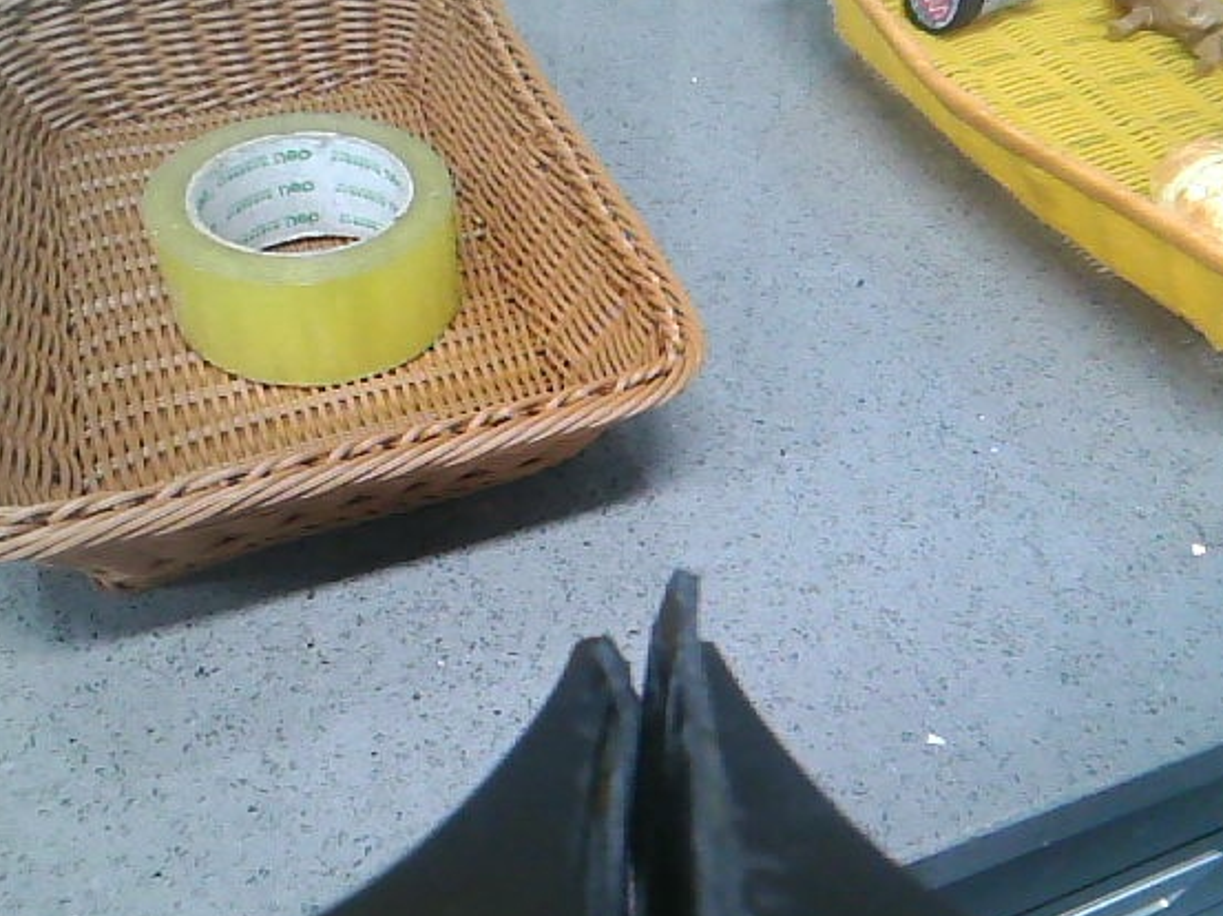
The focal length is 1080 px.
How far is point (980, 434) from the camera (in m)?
0.431
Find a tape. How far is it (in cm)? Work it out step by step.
Pixel: (332, 315)
Endpoints: (164, 280), (453, 216)
Apparent size = sqrt((453 - 164)**2 + (280 - 216)**2) = 296 px
Physical size ~ 10.3 cm
Depth = focal length * physical size / apparent size = 1080 * 10.3 / 296 = 37.6 cm
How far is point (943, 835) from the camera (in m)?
0.320
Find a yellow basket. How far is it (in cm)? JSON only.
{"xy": [1064, 111], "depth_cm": 58.7}
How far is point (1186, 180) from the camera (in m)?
0.462
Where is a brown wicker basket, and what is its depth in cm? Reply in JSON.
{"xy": [116, 459], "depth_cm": 38.0}
